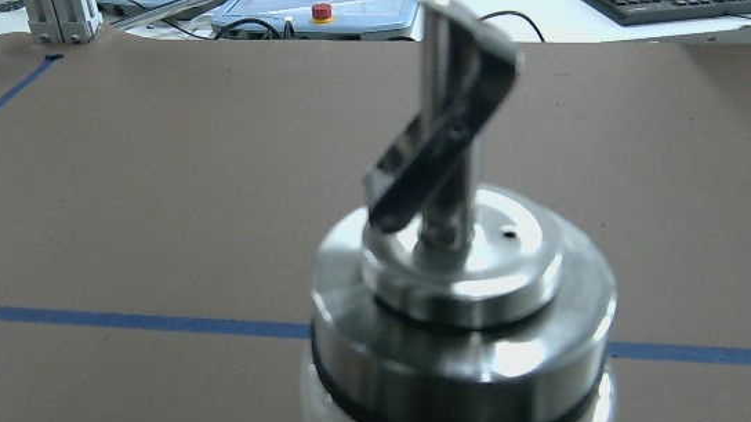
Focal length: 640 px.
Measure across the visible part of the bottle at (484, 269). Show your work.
Real span ≈ 5.0 cm
Edge pixels: (315, 268), (610, 271)
Apparent span = √((610 - 315)² + (271 - 268)²) = 295 px
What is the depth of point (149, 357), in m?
0.312
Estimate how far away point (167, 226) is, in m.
0.398
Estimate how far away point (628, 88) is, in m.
0.538
